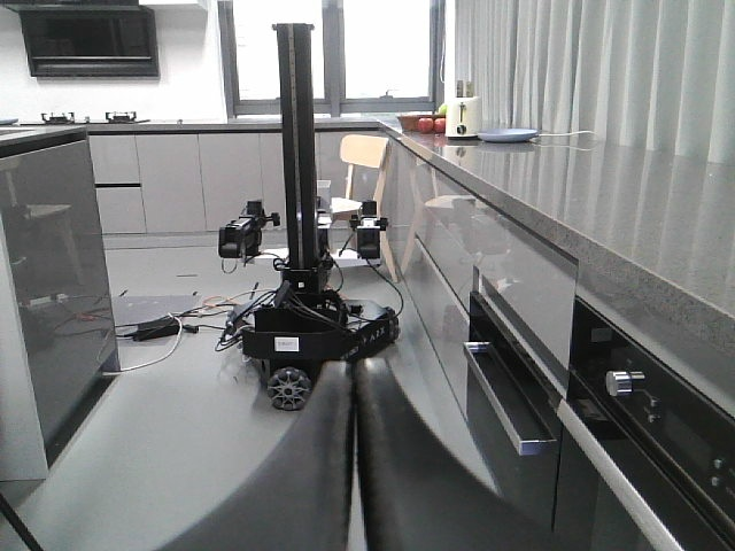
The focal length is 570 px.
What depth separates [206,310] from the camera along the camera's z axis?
284.5 cm

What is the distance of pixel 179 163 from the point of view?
12.567ft

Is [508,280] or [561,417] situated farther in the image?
[508,280]

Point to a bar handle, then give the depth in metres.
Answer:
(505,402), 1.211 metres

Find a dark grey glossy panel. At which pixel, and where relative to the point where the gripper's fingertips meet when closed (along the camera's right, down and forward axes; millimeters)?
[52,277], offset (-908, 49, 1603)

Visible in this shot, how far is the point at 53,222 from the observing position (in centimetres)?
173.5

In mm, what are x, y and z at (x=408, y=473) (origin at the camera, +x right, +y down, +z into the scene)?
(7, 29, 75)

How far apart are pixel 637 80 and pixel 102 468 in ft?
6.407

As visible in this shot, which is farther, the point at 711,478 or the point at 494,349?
the point at 494,349

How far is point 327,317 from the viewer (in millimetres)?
2111

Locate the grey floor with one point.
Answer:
(173, 426)

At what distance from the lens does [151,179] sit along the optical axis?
12.626ft

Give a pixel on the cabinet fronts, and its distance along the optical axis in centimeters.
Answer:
(505, 264), 117.5 centimeters

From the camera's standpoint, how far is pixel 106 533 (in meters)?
1.416

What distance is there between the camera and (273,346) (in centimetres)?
195.6

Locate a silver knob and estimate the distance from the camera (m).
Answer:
[620,382], 0.719 m

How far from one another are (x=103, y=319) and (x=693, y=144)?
2005 mm

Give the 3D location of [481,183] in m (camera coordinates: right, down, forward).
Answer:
(0.285, -0.152, 1.273)

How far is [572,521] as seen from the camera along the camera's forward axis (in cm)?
91.5

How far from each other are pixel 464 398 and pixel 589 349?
85.4 cm

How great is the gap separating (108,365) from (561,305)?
1.834m

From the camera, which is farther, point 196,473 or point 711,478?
point 196,473
